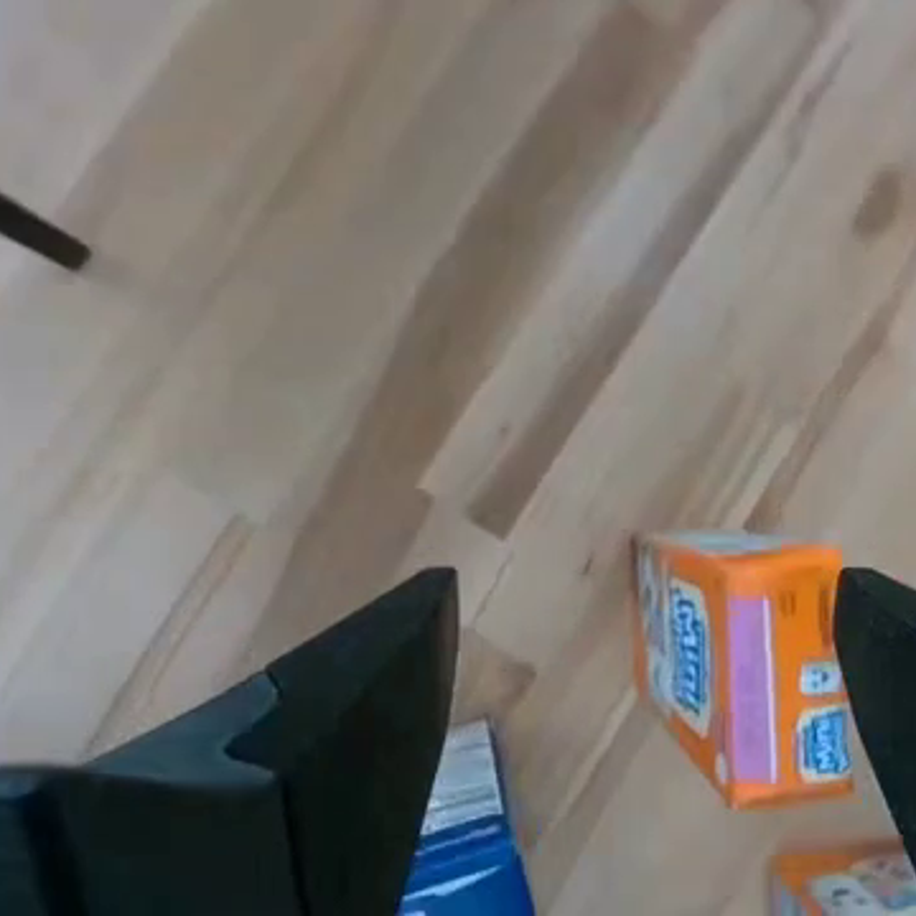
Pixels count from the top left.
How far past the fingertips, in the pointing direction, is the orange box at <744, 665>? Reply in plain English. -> The forward distance from the fingertips along the gripper's pointing direction to the orange box at <744, 665> is 11.1 cm.
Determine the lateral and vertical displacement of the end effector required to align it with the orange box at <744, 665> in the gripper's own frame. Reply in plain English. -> In the end effector's frame, pointing the fingers straight at the orange box at <744, 665> calls for a shift of 3.7 cm to the right and 8.3 cm down.
